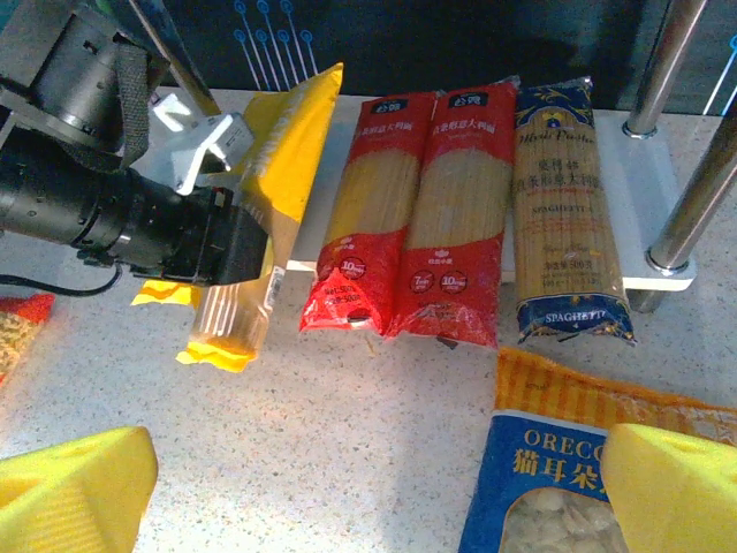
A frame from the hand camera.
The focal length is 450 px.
Give your best guess for how wide the red pack seen at (446, 298) is.
Just about 7.6cm.
